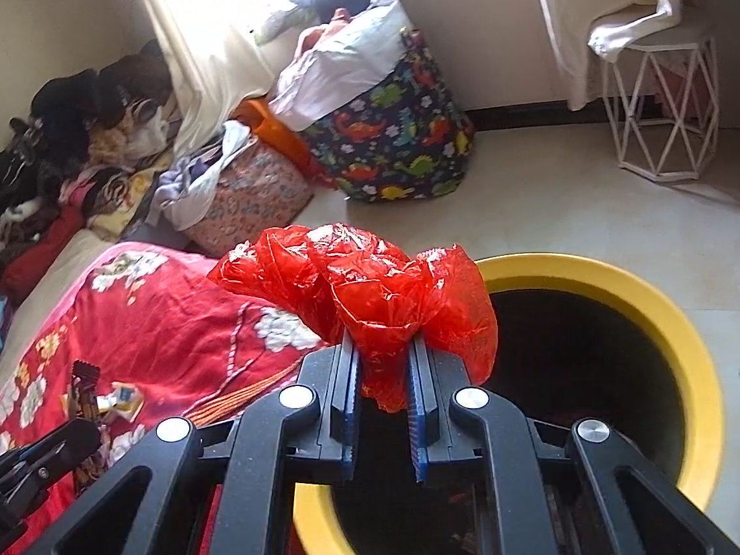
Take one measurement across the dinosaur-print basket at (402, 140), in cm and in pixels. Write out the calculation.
True size ≈ 49.3 cm
Edges: (344, 192), (448, 92)
Size in pixels = √((448 - 344)² + (192 - 92)²) = 144 px
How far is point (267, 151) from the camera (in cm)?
156.9
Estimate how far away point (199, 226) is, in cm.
140.0
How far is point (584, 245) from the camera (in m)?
0.904
